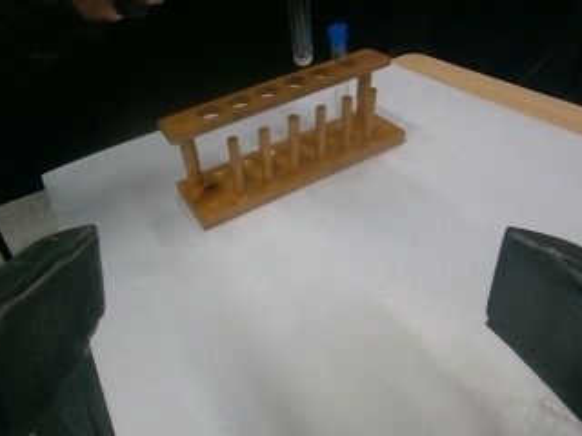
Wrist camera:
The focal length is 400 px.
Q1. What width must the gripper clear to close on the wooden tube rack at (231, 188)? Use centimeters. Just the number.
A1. 10.2

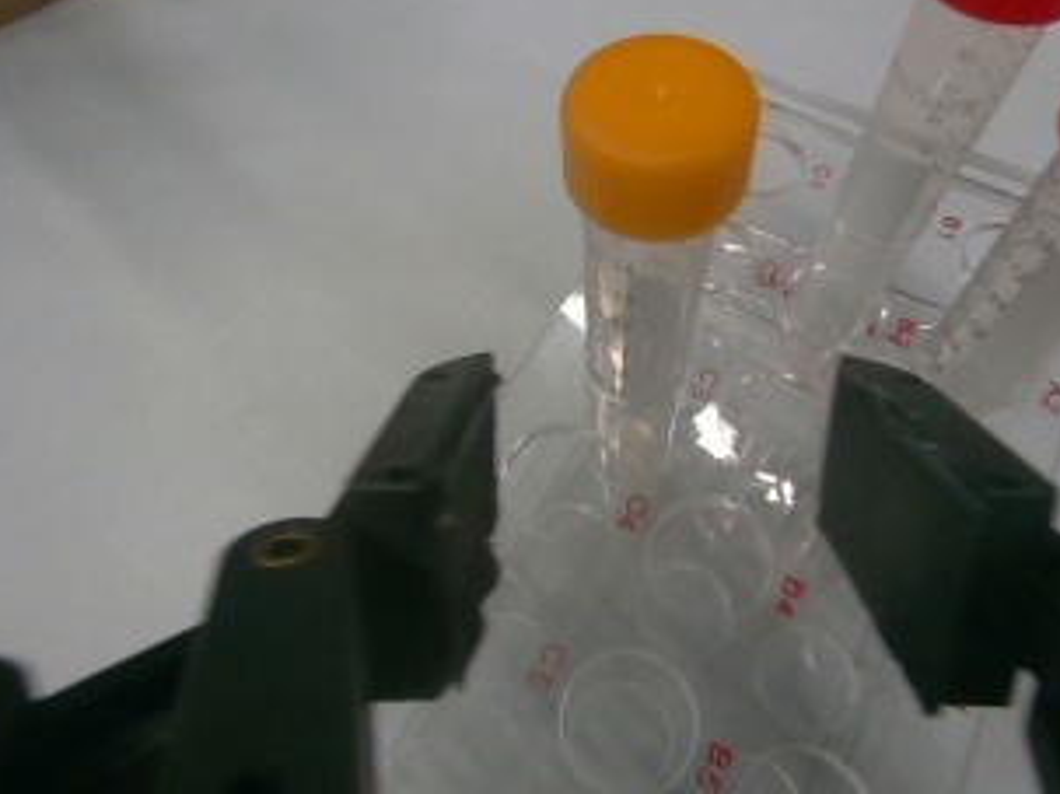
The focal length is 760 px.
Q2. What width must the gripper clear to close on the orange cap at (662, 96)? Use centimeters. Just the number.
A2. 1.9

